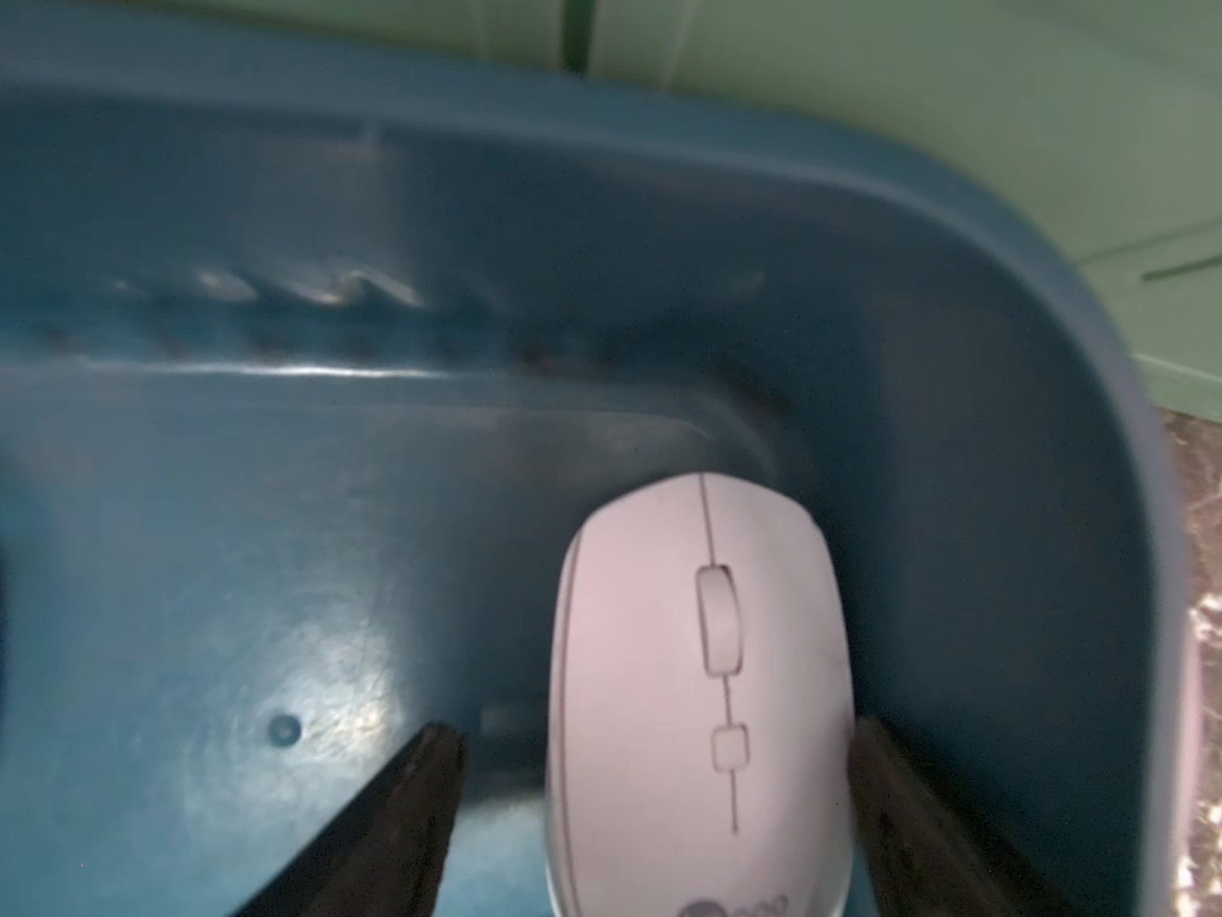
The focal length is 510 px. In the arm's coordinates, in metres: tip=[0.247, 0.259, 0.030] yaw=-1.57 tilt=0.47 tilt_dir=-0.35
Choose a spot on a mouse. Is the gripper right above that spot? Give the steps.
Mouse: at (703, 679)
Going straight down, the gripper lands at: (652, 753)
Gap right in the picture ~ 0.008 m
Gap up in the picture ~ 0.016 m
Picture right, in the arm's axes = (cos(yaw), sin(yaw)) = (cos(-1.57), sin(-1.57)) = (0.001, -1.000)
Picture up, in the arm's axes = (-sin(yaw), cos(yaw)) = (1.000, 0.001)
Move = gap right * picture right + gap up * picture up = 0.008 * (0.001, -1.000) + 0.016 * (1.000, 0.001) = (0.016, -0.008) m
Goal = tip + move = (0.247, 0.259) + (0.016, -0.008) = (0.263, 0.251) m
Length of the move = sqrt(0.016**2 + (-0.008)**2) = 0.018 m
Lined up (within 0.02 m)? 0.018 < 0.02, so yes
